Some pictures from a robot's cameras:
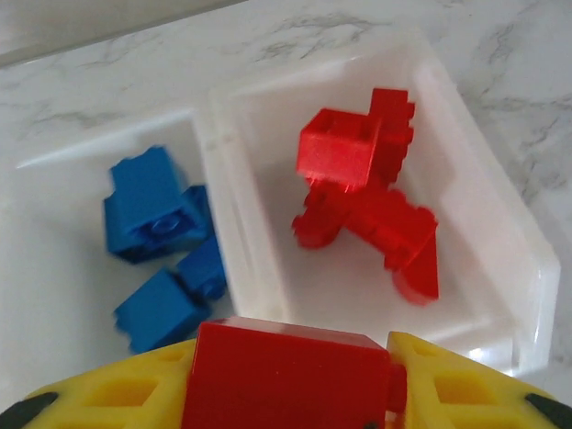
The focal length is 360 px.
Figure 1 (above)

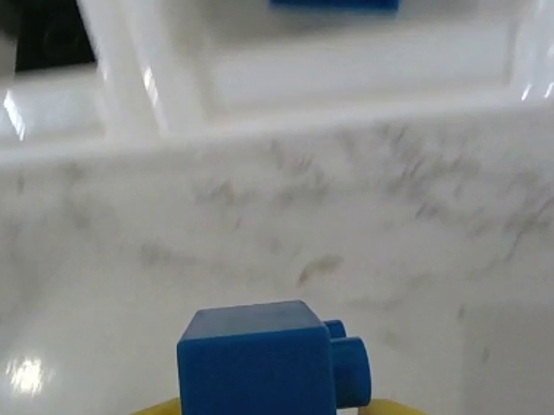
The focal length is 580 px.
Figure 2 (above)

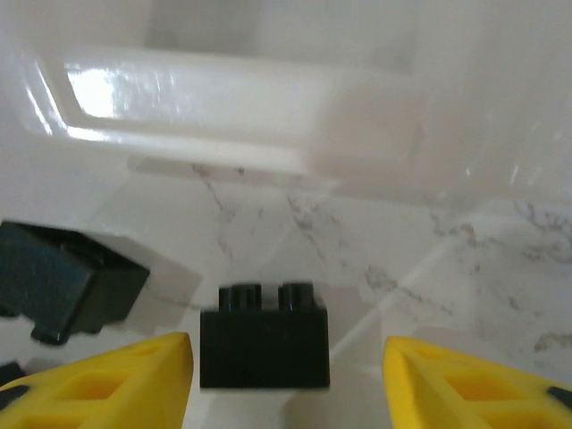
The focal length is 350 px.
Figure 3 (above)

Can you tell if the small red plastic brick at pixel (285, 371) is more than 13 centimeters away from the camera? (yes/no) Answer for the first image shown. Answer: No.
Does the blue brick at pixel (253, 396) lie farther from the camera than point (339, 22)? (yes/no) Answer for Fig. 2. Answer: No.
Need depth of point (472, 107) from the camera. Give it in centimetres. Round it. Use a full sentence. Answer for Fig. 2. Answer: The depth of point (472, 107) is 17 centimeters.
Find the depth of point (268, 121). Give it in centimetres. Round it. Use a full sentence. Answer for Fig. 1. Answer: Point (268, 121) appears at a camera distance of 22 centimeters.
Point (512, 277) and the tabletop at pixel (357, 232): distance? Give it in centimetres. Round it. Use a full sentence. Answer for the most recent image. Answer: The tabletop at pixel (357, 232) lies at a distance from point (512, 277) of about 5 centimeters.
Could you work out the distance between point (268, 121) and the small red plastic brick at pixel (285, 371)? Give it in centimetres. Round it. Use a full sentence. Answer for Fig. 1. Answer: Measured in 3D, the distance from point (268, 121) to the small red plastic brick at pixel (285, 371) is 17 centimeters.
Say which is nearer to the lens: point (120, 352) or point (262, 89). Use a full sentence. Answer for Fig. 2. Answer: Looking at point (120, 352) and point (262, 89), the camera sits closer to point (262, 89).
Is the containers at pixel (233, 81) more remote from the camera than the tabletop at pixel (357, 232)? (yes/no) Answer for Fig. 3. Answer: No.
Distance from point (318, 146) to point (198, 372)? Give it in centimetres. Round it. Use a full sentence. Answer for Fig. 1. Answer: From point (198, 372) to point (318, 146) it is 11 centimeters.
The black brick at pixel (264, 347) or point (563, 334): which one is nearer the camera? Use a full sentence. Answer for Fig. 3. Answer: Looking at the black brick at pixel (264, 347) and point (563, 334), what sits nearer the lens is the black brick at pixel (264, 347).
